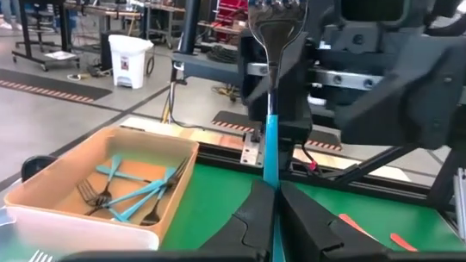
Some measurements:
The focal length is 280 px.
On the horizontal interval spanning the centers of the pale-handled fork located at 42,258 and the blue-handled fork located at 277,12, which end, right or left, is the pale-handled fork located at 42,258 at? left
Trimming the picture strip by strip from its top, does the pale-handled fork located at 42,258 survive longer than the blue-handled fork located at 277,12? yes
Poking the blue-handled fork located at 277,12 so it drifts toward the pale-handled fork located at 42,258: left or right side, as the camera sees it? right
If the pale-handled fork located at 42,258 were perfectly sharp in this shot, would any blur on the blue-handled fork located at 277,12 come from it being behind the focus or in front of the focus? in front of the focus
